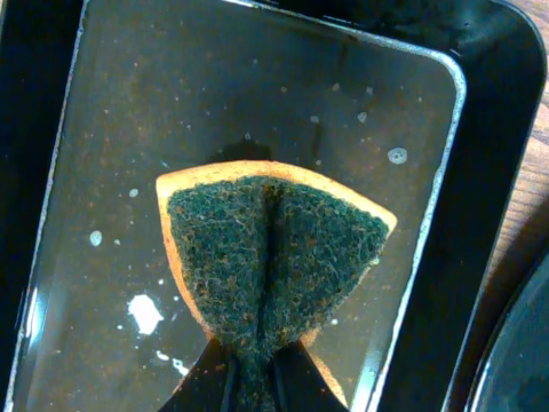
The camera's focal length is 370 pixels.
Question: Any idea how far the point at [216, 269] is from the point at [459, 203], in centimetres?
Answer: about 12.5 centimetres

Question: What's the z-distance of the point at [442, 326] from the camera, in centimetres?
Answer: about 15.7 centimetres

Question: Give me the range from the camera to the point at [459, 203]. (Unit: centimetres)
Answer: about 16.3 centimetres

Question: Depth to the point at [527, 361], please. (Unit: centimetres)
Answer: about 19.0 centimetres

Question: Assess if the point at [268, 355] is at a larger distance from the camera than the point at [485, 32]. Return a boolean.
Answer: false

